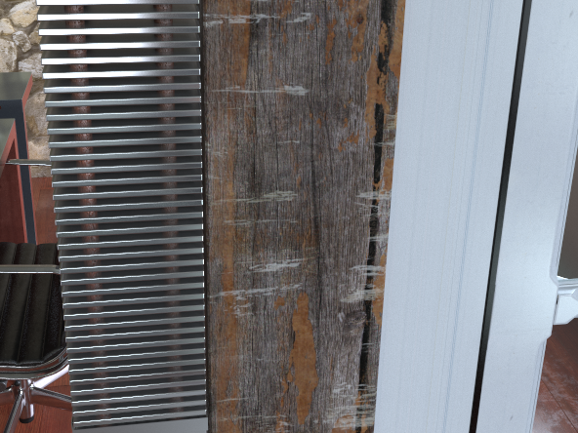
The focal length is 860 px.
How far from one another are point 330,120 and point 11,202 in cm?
198

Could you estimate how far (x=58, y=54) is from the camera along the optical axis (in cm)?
61

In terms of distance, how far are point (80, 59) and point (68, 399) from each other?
1.78 m

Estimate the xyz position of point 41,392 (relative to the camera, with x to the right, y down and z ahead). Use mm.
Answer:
(-629, 445, 2255)

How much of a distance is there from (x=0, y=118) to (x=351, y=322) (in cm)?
205

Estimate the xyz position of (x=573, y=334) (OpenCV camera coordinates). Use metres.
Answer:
(0.27, 0.11, 0.83)

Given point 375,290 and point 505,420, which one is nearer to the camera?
point 375,290

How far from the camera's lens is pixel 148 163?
651 mm

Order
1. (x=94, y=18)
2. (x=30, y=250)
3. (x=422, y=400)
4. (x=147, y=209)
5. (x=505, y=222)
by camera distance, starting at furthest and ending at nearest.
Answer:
1. (x=30, y=250)
2. (x=422, y=400)
3. (x=505, y=222)
4. (x=147, y=209)
5. (x=94, y=18)

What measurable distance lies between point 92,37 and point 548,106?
14.5 inches

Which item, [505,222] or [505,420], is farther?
[505,420]

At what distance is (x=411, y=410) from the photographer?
0.82m

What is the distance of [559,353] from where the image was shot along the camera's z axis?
33.1 inches

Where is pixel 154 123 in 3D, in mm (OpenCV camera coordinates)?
(-100, -69, 639)

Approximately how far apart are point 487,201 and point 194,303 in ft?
0.85

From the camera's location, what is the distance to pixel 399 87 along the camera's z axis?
2.21 ft

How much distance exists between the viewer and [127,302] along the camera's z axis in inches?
27.6

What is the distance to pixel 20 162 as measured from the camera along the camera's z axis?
2.28 m

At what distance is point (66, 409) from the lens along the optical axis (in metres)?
2.25

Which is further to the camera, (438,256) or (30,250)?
(30,250)

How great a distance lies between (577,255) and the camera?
31.2 inches

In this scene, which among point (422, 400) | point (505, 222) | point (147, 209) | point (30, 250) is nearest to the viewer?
point (147, 209)

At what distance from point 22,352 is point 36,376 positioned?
0.23 feet
